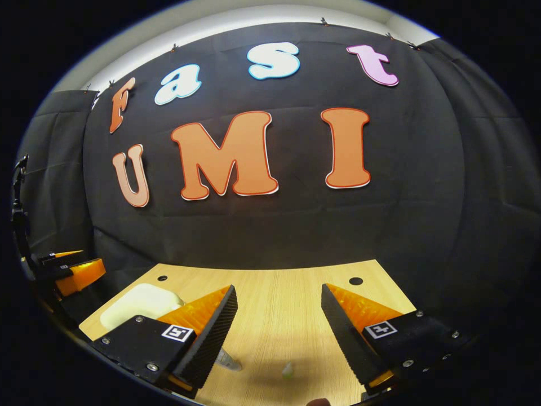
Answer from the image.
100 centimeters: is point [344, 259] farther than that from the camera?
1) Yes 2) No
2)

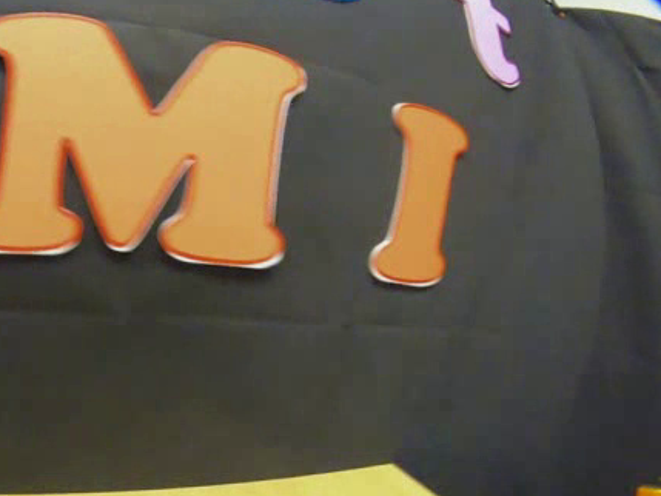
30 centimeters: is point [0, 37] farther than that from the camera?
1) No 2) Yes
2)

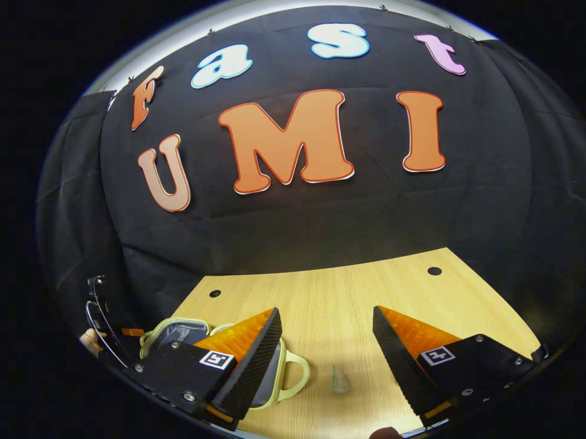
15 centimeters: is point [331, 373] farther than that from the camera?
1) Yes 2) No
1)

